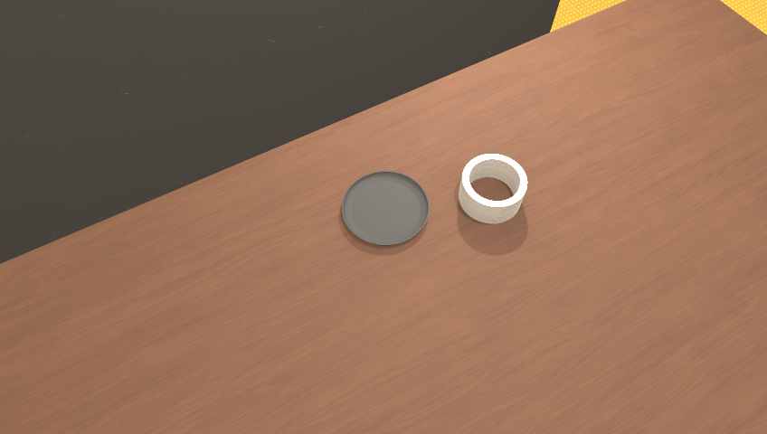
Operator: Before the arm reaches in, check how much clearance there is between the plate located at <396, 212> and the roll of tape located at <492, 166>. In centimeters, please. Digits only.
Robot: 4.9
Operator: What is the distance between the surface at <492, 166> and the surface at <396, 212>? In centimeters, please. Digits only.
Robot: 16.7
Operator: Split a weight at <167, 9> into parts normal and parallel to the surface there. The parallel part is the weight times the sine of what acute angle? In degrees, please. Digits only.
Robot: 90
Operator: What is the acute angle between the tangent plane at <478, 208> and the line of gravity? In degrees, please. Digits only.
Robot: 0
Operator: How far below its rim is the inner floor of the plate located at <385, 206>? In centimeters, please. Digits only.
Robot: 0.8
